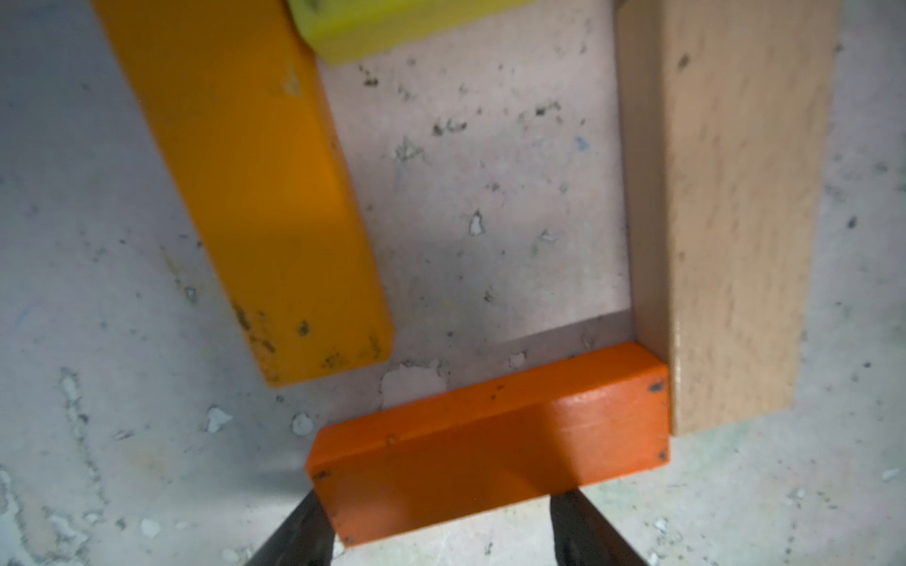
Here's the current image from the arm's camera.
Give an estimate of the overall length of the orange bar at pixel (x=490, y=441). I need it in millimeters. approx. 88 millimeters
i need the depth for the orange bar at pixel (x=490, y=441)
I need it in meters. approx. 0.077 meters
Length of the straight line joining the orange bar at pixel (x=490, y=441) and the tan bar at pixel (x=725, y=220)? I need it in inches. approx. 2.6 inches
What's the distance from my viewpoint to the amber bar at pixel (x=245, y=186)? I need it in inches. approx. 2.3 inches
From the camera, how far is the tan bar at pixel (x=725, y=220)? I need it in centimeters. approx. 6.4 centimeters
